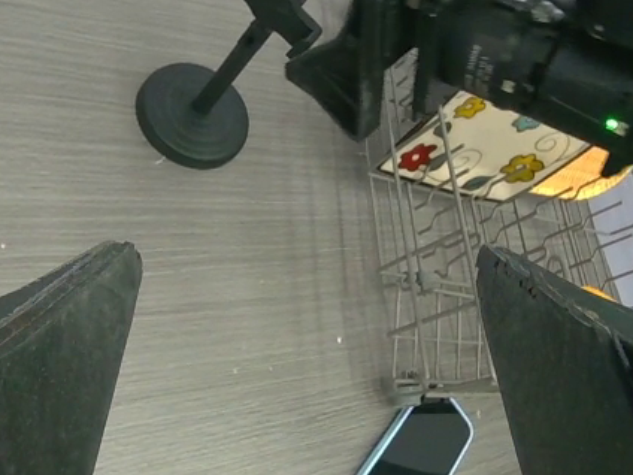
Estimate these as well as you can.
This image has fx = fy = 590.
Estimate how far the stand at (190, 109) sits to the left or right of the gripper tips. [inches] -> left 4.6 in
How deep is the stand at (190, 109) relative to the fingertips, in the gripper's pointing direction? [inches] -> ~12.9 in
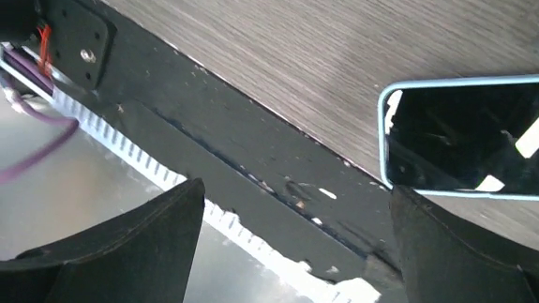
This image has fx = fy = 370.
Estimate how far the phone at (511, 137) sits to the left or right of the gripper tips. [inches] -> right 5.0 in
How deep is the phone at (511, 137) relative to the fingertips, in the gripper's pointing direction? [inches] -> ~2.5 in
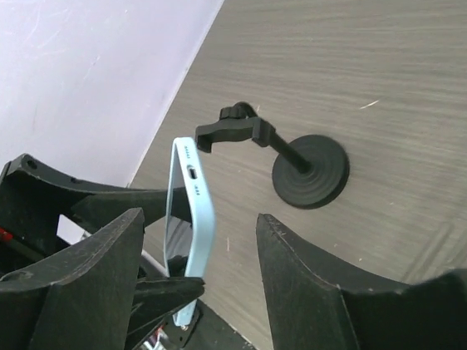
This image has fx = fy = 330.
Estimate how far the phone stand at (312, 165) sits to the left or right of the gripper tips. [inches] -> right 6.0 in
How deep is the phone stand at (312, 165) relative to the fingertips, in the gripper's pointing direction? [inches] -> ~9.0 in
